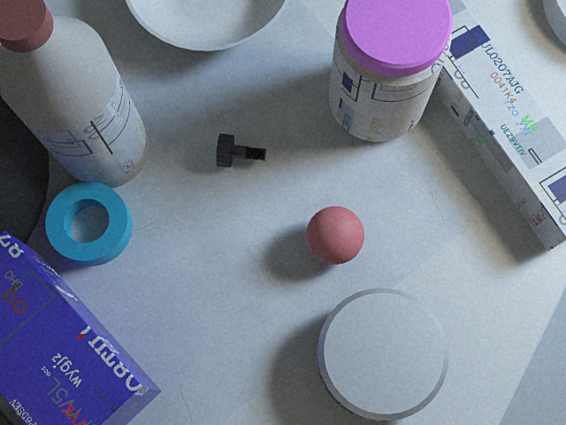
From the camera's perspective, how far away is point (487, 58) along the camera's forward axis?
1.770ft

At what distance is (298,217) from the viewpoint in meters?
0.548

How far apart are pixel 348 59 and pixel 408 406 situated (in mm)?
220

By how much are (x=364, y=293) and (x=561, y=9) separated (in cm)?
26.5

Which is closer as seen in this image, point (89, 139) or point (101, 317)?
point (89, 139)

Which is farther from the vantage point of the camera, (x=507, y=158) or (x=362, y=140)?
(x=362, y=140)

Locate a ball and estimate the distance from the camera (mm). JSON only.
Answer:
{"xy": [334, 235], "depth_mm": 503}

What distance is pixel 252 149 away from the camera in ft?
1.793

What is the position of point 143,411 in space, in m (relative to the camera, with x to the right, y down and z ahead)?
(-0.094, 0.134, 0.512)

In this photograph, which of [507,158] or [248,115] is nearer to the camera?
[507,158]

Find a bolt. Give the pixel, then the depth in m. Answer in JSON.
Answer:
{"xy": [235, 151], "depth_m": 0.544}

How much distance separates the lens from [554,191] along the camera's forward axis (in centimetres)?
51.2

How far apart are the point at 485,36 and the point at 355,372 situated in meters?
0.256

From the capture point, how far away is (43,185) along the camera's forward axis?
546 mm

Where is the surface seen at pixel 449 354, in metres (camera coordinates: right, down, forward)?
(0.115, 0.098, 0.521)

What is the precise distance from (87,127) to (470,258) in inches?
10.94

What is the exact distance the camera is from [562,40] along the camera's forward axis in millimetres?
584

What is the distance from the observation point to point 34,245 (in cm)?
54.4

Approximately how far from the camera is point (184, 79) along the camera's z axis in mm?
578
